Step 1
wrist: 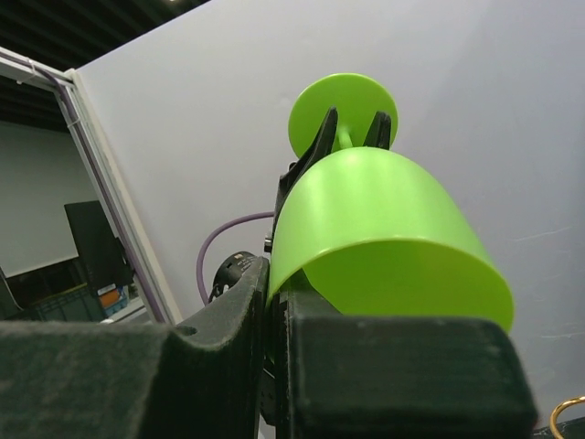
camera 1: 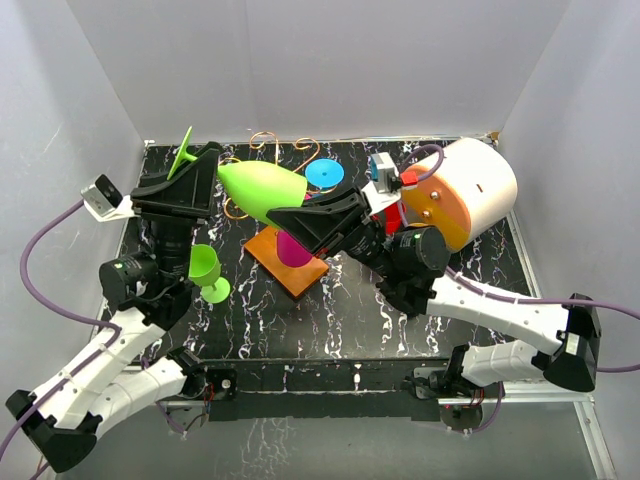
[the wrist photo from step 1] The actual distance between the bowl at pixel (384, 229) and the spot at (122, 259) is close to 81 cm.
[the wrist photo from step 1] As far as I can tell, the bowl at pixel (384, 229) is 11 cm from the camera.
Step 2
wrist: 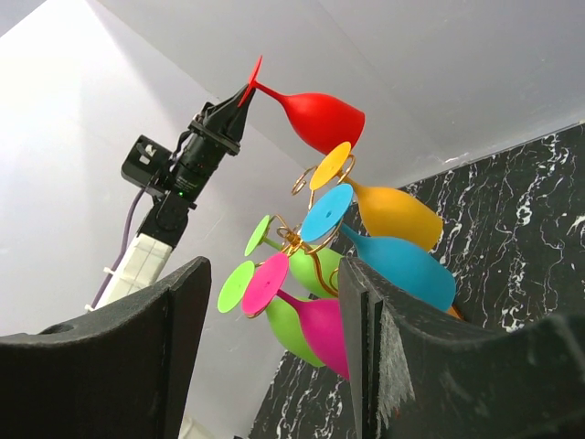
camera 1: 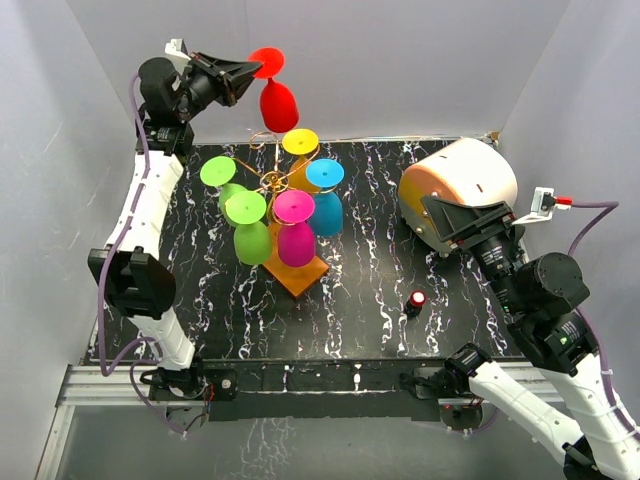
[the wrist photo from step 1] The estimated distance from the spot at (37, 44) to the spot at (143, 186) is 264 cm.
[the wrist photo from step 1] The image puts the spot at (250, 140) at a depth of 68 cm.
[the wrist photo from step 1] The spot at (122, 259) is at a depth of 80 cm.
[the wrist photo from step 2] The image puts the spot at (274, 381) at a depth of 89 cm.
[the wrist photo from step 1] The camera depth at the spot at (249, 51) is 67 cm.
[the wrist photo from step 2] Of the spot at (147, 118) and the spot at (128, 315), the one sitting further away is the spot at (147, 118).
